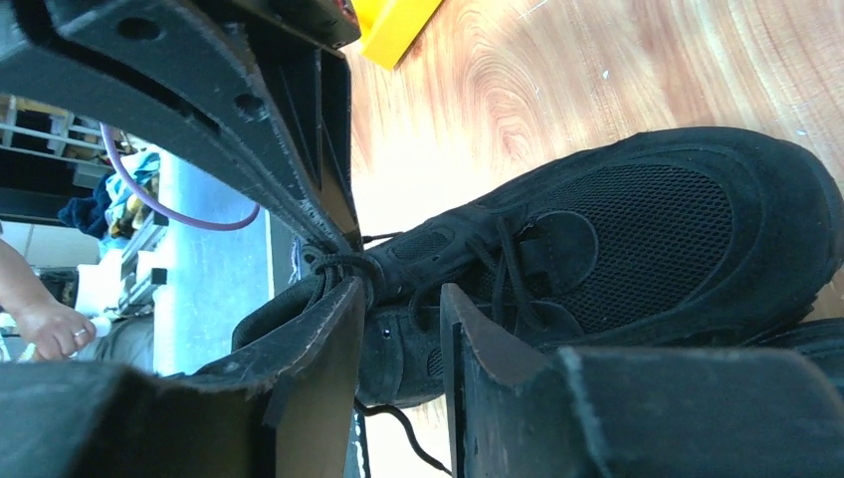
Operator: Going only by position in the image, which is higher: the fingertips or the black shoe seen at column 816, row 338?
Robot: the fingertips
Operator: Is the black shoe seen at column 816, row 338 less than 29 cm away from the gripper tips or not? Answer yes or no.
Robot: yes
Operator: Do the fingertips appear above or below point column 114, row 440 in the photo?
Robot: above
